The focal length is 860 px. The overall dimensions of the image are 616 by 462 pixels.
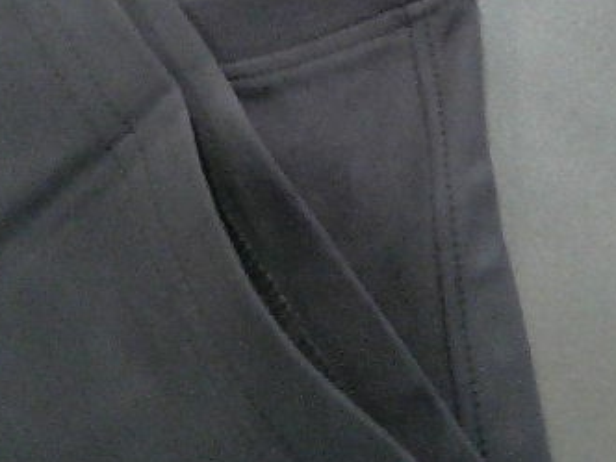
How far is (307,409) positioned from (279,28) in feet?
0.26

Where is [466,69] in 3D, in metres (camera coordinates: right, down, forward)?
(0.033, -0.033, 0.172)

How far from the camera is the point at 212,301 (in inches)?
6.93

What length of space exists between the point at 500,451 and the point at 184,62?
0.333 ft

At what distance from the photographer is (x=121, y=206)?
0.18 metres

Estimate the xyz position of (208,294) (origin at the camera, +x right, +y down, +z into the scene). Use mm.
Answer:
(-20, 13, 176)

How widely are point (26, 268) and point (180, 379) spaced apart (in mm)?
41

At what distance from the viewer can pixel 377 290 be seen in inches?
6.69

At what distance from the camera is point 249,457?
171 millimetres

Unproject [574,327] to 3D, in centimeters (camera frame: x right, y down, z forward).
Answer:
(5.1, 1.8, 16.3)

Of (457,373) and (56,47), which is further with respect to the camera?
(56,47)

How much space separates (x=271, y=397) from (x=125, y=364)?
31 millimetres

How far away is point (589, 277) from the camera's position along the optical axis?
163 mm

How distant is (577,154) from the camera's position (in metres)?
0.17

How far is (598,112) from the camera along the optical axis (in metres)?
0.17

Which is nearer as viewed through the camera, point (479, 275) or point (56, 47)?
point (479, 275)

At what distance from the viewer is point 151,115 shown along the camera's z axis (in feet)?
0.60

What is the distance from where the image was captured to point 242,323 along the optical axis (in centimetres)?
17.4

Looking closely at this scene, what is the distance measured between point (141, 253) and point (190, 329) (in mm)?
19

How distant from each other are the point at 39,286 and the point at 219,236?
3.9cm
